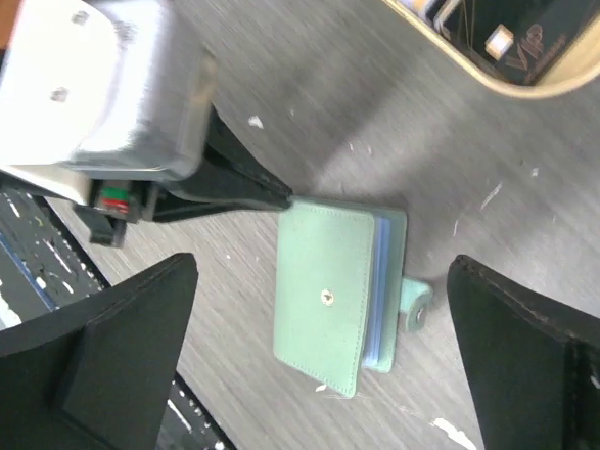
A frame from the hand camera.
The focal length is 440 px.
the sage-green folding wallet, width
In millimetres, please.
About 94 millimetres

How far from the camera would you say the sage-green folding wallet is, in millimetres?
About 245 millimetres

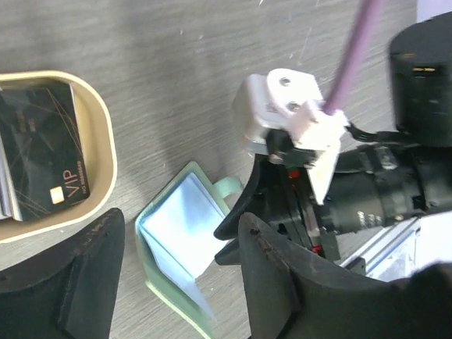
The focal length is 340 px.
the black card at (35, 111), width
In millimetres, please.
About 49 millimetres

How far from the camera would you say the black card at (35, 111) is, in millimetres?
About 218 millimetres

